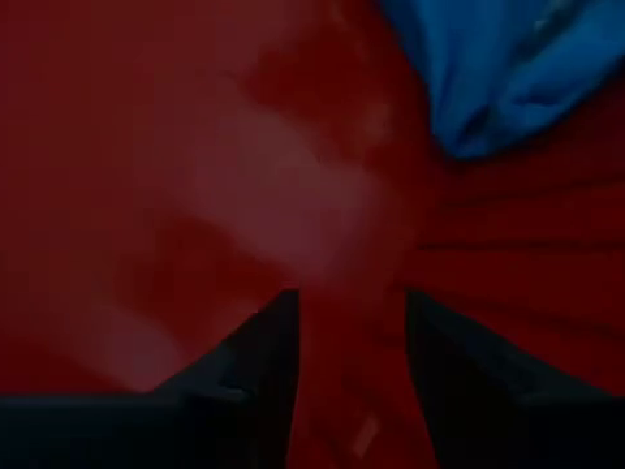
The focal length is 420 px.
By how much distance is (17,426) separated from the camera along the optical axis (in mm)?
35

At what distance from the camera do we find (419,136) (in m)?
0.241

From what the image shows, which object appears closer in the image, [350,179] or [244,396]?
[244,396]

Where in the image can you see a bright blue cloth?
[529,65]

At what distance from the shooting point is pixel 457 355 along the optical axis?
0.246 feet

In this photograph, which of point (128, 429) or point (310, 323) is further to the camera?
point (310, 323)

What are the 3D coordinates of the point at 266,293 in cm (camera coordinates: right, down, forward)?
(-2.4, 3.0, 21.7)

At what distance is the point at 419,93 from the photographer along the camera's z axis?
0.803 feet

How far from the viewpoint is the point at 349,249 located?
22.7cm

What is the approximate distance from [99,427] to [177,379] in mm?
29

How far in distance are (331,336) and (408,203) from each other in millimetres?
84

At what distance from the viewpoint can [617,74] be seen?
0.169m

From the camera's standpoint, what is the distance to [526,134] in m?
0.189

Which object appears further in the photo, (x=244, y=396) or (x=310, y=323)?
(x=310, y=323)

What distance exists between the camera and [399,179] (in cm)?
23.6

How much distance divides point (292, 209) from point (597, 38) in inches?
6.04

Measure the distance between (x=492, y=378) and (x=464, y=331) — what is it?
17 mm

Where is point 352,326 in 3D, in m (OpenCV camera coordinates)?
(0.021, 0.048, 0.221)
